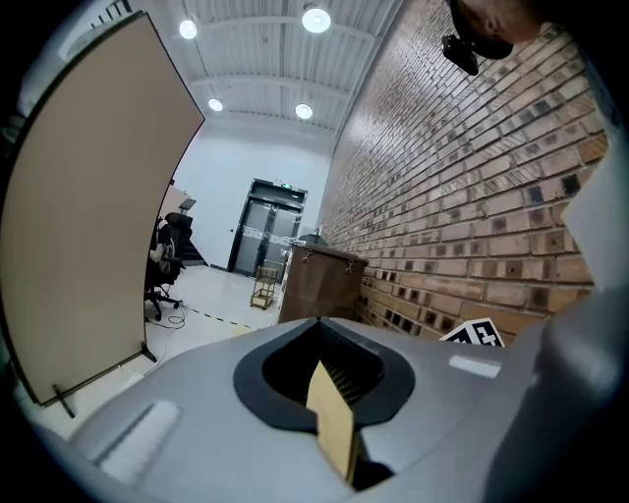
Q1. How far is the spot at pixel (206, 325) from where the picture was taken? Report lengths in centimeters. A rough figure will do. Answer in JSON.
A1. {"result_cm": 133}

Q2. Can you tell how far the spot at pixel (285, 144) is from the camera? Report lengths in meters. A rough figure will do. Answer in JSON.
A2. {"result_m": 4.60}

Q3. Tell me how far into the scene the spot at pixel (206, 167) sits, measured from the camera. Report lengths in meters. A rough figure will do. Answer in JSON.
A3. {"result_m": 4.14}

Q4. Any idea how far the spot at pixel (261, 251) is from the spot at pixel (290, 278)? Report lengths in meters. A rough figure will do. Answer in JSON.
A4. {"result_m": 4.12}

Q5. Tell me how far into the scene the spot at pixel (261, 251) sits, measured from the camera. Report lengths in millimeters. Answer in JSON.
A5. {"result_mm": 4550}

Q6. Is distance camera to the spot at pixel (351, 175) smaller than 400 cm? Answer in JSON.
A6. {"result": true}

